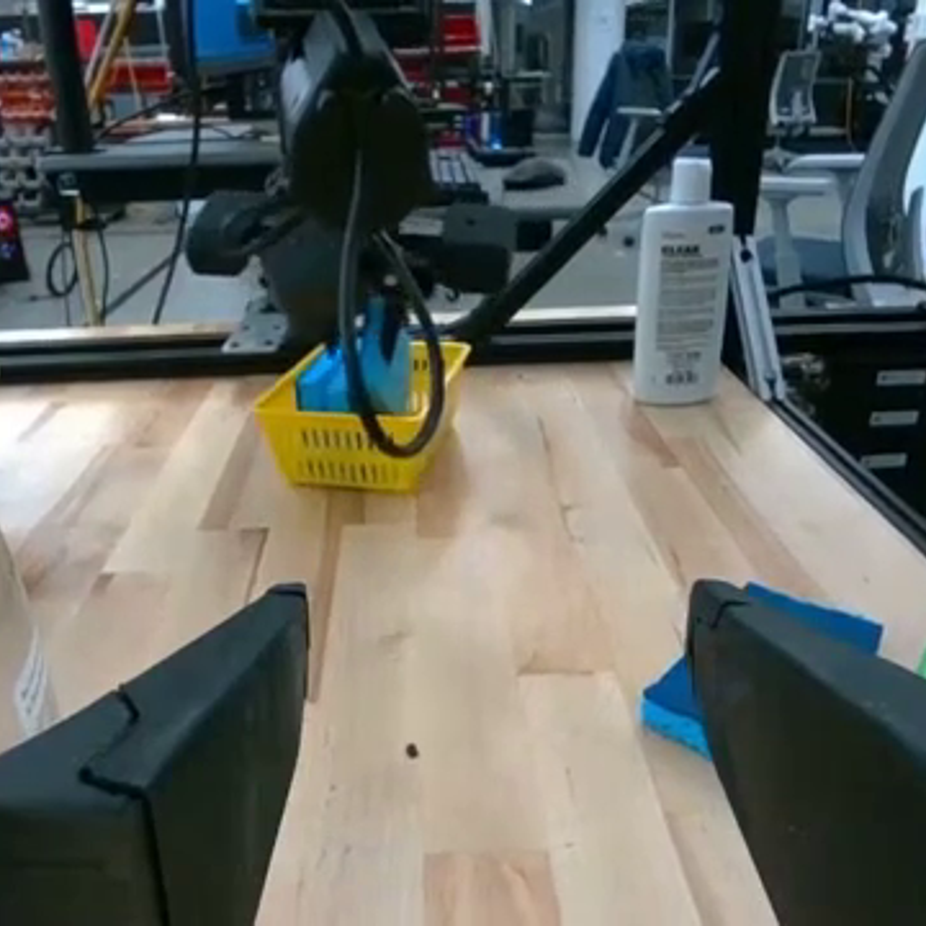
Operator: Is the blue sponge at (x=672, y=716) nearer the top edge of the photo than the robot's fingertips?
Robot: No.
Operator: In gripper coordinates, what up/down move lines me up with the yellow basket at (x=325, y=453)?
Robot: You'd move 118mm down.
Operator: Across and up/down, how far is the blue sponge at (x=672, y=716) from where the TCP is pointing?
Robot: I'd say 89mm right and 153mm down.
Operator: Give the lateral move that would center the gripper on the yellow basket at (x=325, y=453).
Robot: About 77mm left, I think.
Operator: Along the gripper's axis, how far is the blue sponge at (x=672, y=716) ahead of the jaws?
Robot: About 186mm.
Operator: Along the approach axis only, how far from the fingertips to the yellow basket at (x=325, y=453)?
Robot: 411mm or so.
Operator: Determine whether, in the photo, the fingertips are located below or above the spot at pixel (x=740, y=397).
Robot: The fingertips appear below the spot at pixel (x=740, y=397) in the photo.
